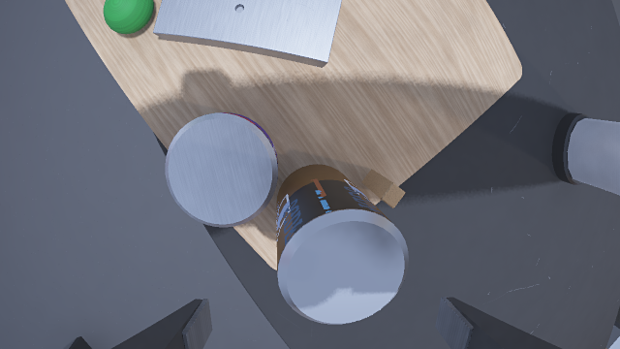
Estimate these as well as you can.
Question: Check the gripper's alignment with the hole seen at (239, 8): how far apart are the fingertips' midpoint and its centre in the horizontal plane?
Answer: 16 cm

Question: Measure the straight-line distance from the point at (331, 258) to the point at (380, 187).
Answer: 10 cm

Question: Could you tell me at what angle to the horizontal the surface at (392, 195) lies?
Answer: 1 degree

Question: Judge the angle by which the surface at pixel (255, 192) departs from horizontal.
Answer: 0 degrees

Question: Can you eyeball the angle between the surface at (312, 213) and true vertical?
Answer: 0 degrees

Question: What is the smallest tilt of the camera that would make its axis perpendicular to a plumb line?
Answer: 76 degrees

